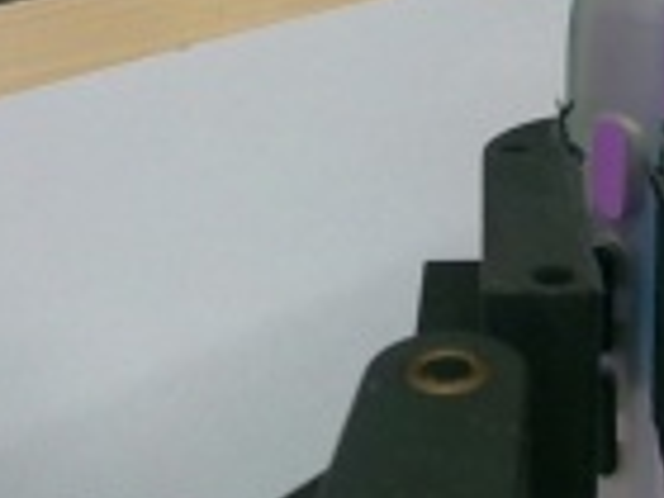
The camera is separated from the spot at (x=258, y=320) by 33.4 centimetres.
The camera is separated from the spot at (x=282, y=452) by 30.0 centimetres.
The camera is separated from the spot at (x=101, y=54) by 47.3 centimetres.
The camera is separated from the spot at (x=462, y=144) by 40.4 centimetres.
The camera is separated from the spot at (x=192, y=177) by 38.2 centimetres.
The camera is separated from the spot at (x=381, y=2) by 47.7 centimetres.
